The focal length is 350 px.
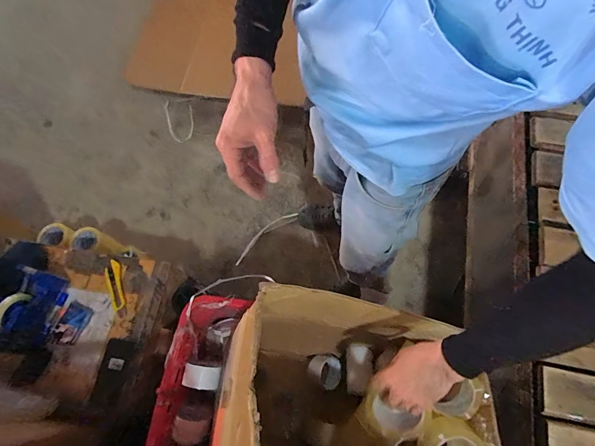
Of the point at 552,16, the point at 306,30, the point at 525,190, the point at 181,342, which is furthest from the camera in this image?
the point at 525,190

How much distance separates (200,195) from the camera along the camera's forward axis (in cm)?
149.6

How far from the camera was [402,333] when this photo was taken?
2.228 feet

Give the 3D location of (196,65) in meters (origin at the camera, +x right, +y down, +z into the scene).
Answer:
(-0.452, -0.704, 1.623)

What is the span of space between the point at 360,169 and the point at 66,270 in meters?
0.842

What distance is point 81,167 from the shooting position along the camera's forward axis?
1.584 m

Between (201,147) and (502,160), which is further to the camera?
(201,147)

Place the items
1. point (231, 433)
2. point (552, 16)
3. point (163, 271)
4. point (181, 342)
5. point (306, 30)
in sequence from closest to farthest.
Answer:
point (552, 16)
point (306, 30)
point (231, 433)
point (181, 342)
point (163, 271)

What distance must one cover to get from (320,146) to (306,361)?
20.83 inches

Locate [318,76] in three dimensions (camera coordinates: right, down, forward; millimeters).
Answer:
(26, -172, 421)

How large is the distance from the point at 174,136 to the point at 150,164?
0.164m

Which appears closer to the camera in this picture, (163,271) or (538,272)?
(538,272)

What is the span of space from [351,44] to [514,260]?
0.686 m

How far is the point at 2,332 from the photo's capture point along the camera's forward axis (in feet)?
2.592

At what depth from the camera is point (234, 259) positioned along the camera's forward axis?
1350 millimetres

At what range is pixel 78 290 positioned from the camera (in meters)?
0.911

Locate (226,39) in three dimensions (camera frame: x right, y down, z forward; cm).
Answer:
(-33.6, -87.0, 172.9)

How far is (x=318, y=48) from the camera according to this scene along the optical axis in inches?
15.42

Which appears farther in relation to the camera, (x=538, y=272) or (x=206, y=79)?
(x=206, y=79)

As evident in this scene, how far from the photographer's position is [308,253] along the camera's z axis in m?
1.388

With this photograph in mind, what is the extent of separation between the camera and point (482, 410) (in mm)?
564

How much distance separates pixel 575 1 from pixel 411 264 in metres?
1.199

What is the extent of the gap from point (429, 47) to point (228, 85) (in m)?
1.650
